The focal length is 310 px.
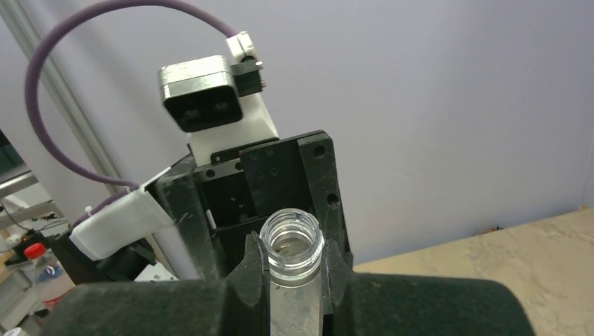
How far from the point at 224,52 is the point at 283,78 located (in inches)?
4.73

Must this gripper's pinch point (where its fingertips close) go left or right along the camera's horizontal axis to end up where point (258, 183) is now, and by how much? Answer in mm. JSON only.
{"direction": "left", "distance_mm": 27}

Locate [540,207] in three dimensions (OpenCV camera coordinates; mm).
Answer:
(581, 89, 733)

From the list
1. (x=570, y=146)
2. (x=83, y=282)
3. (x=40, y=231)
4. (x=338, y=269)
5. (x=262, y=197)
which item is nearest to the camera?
(x=338, y=269)

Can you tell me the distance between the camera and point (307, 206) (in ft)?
0.703

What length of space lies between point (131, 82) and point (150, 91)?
0.038 metres

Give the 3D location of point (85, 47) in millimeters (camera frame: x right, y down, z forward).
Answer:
(-408, -232, 564)

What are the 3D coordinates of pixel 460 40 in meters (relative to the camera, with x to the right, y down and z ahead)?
(0.304, -0.250, 0.578)

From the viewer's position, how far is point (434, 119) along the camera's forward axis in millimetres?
640

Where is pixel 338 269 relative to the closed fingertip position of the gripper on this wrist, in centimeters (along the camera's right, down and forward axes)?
(1.4, -0.6, -5.2)

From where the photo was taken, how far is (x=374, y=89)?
613 mm

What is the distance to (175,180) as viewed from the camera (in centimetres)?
18.9

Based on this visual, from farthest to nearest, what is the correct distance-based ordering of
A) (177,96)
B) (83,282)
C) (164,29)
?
(164,29) → (83,282) → (177,96)

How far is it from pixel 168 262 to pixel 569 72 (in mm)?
997

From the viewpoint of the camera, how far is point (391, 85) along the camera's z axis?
24.01 inches

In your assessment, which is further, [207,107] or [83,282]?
[83,282]

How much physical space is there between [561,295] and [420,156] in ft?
1.181

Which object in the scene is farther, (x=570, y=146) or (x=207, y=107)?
(x=570, y=146)

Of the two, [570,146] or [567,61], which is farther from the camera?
[570,146]

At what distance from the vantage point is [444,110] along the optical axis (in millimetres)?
632

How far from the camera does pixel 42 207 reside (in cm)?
89.4

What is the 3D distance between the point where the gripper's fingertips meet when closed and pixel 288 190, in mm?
70

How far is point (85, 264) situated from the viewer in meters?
0.403

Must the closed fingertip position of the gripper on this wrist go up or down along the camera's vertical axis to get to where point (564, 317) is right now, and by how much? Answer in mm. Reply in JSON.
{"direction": "down", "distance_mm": 218}

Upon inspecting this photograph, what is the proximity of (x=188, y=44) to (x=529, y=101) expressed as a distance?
0.698m

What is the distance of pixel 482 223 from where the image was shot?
0.748 meters

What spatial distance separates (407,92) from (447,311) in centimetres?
64.1
